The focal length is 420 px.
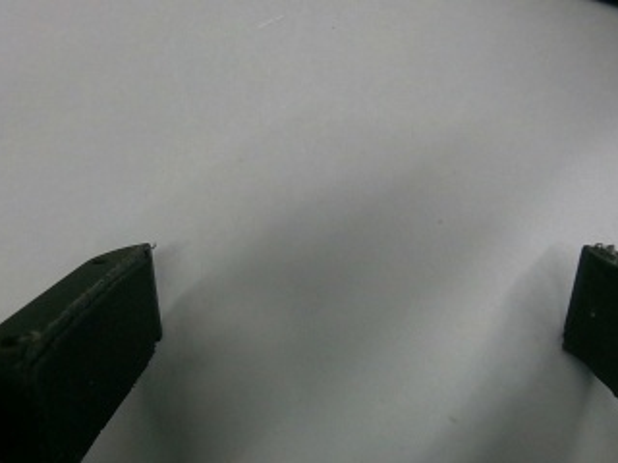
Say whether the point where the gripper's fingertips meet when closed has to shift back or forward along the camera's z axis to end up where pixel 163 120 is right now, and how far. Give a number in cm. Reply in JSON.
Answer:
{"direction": "forward", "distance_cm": 2.1}

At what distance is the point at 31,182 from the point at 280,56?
3.44 inches

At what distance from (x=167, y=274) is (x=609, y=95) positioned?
0.147 m

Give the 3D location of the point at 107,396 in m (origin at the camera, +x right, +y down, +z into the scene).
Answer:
(-0.034, 0.028, 0.071)

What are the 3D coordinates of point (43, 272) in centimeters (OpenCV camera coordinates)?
(-7.1, 1.1, 11.5)

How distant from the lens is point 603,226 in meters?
0.112

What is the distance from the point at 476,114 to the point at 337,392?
0.093 meters

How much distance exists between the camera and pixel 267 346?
0.104 metres

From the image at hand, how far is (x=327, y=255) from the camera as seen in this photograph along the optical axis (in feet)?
0.370

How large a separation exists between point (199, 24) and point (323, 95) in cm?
5.6

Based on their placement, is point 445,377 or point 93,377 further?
point 445,377

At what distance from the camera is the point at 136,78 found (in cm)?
14.2

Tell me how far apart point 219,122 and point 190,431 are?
0.289ft

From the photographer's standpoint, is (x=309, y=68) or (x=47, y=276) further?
(x=309, y=68)

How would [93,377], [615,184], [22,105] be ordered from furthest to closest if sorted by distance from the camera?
1. [22,105]
2. [615,184]
3. [93,377]

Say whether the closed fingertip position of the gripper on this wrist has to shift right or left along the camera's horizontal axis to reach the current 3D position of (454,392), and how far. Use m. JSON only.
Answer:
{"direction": "right", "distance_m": 0.021}

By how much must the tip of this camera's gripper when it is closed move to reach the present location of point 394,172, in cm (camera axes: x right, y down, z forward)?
(1.1, -2.5, 0.9)

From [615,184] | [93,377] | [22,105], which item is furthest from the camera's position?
[22,105]

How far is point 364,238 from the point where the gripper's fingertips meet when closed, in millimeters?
6

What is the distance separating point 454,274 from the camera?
0.357 feet

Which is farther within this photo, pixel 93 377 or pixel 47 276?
pixel 47 276

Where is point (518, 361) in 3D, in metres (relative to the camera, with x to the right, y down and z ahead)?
(0.051, 0.032, 0.099)

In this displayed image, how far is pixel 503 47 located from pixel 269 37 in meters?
0.081

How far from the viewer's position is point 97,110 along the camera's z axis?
5.40 inches

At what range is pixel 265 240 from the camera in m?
0.116

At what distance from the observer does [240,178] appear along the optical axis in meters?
0.124

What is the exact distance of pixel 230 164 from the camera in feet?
0.414
